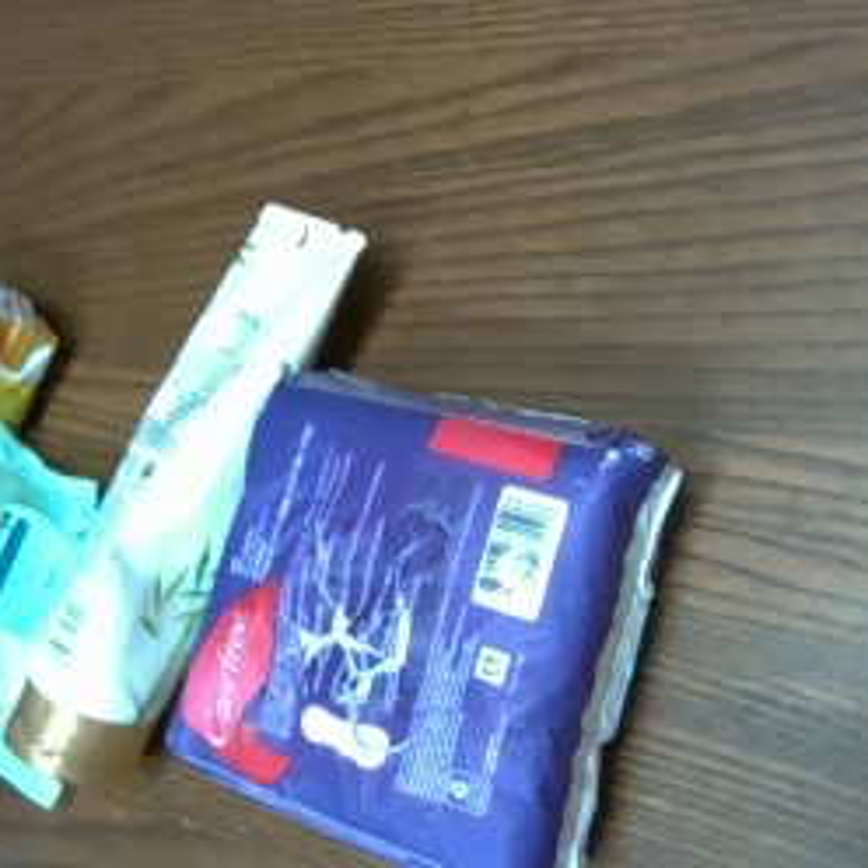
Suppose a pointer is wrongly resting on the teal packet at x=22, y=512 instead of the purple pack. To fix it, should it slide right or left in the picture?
Right
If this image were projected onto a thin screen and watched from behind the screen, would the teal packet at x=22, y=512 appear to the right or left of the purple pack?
Right
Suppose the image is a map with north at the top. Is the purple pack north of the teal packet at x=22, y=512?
No
